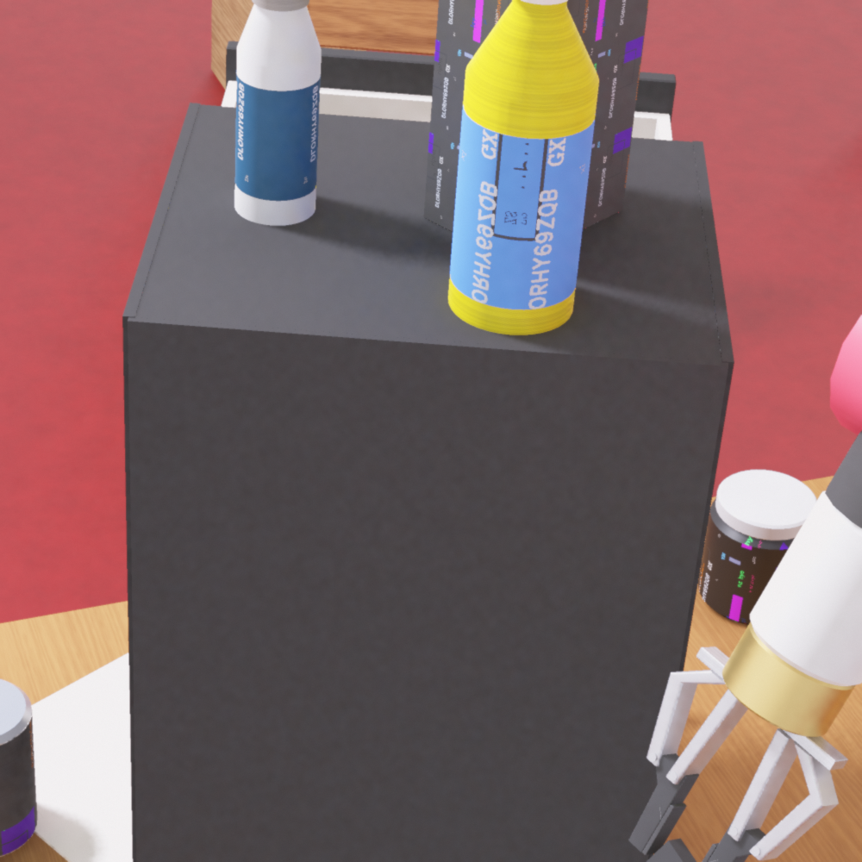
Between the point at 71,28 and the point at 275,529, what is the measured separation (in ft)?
12.178

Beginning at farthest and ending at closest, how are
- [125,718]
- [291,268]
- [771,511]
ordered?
[771,511]
[125,718]
[291,268]

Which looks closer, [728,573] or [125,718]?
[125,718]

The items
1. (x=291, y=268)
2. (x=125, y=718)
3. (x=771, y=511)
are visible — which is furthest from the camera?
(x=771, y=511)

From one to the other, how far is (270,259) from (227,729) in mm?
276

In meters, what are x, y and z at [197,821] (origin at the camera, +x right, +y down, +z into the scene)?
(-0.137, 0.230, 1.279)

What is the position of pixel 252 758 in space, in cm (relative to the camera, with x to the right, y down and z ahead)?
(-10.2, 18.8, 125.0)

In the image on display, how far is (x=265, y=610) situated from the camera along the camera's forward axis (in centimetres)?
119.0

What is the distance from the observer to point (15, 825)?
4.932ft

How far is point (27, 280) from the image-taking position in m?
3.786

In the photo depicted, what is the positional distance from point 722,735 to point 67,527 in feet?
7.309

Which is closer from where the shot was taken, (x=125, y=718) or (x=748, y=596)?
(x=125, y=718)

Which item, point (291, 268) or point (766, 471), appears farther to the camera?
point (766, 471)

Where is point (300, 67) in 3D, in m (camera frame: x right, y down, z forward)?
(-0.068, -0.190, 1.138)

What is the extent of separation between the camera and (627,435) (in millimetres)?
1117

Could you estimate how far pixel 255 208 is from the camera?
1.182 m

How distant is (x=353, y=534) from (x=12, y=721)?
16.45 inches

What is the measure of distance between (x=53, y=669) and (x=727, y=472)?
1.900 metres

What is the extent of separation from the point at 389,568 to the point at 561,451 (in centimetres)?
11.9

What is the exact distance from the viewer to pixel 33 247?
3883 millimetres

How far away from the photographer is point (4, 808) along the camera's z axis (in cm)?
148.8

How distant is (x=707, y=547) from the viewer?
1786mm

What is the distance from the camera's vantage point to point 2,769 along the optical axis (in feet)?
4.817
